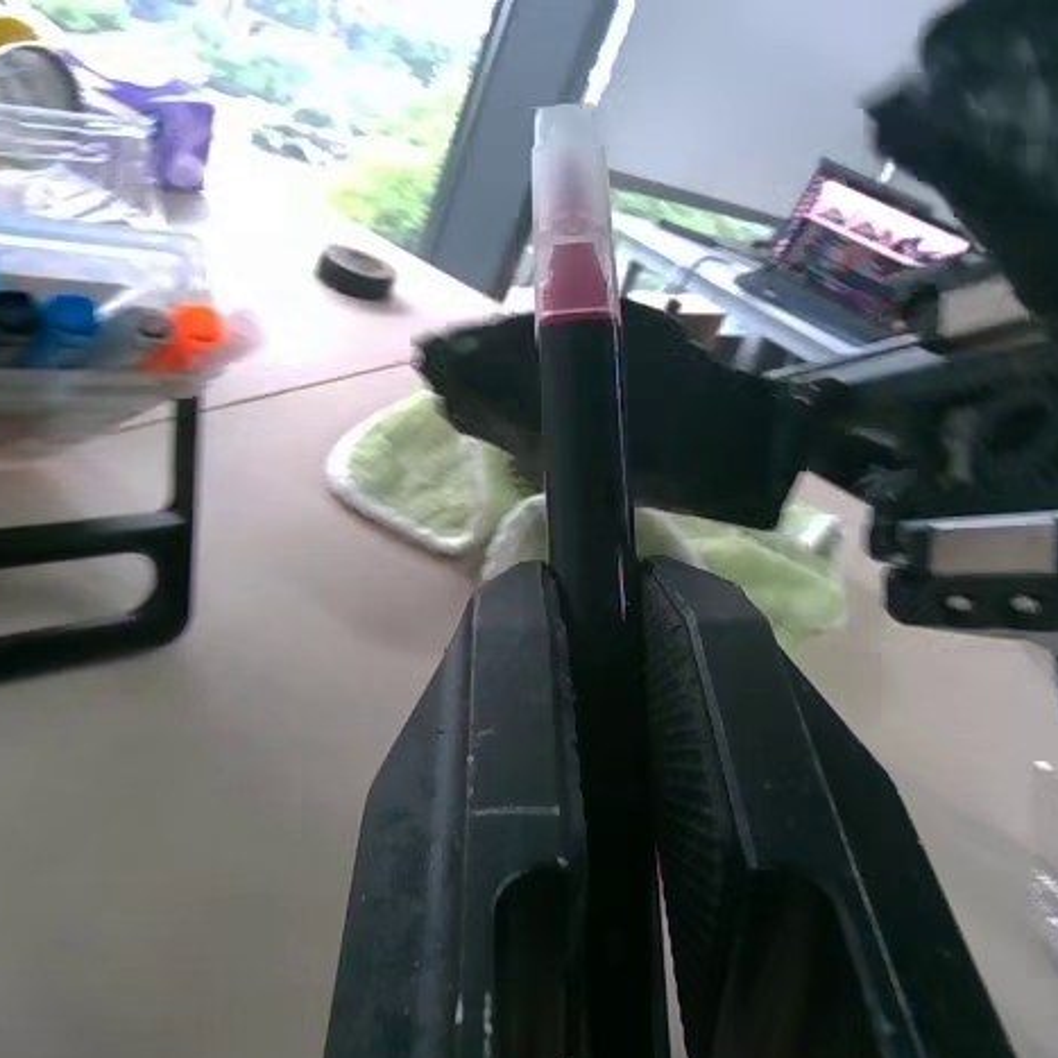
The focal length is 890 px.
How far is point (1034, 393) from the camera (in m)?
0.141
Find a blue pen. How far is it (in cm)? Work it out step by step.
Location: (69, 316)
Edge pixels: (57, 368), (76, 296)
Size in the image = sqrt((76 - 57)^2 + (368 - 296)^2) = 74 px
Actual size: about 1.6 cm
Distance = focal length * actual size / size in the image = 890 * 1.6 / 74 = 19.2 cm
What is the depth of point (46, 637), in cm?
23.1
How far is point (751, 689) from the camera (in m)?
0.069
